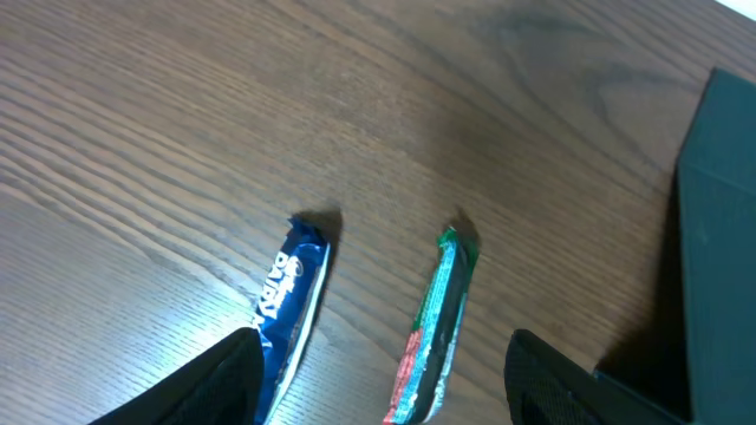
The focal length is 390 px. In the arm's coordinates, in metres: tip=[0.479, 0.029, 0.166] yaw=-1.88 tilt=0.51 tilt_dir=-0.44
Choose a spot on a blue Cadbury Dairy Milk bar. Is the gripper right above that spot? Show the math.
Blue Cadbury Dairy Milk bar: pixel (287, 302)
Going straight down, the gripper lands at: (360, 273)
Gap right in the picture ≈ -0.046 m
Gap up in the picture ≈ -0.016 m
Picture right, in the arm's axes = (cos(yaw), sin(yaw)) = (cos(-1.88), sin(-1.88)) = (-0.304, -0.953)
Picture up, in the arm's axes = (-sin(yaw), cos(yaw)) = (0.953, -0.304)
Move = gap right × picture right + gap up × picture up = -0.046 × (-0.304, -0.953) + (-0.016) × (0.953, -0.304) = (-0.001, 0.049) m
New position = tip + move = (0.479, 0.029) + (-0.001, 0.049) = (0.478, 0.078) m
Length of the move = √((-0.001)² + 0.049²) = 0.049 m
Lined up (within 0.02 m)? 0.049 ≥ 0.02, so no
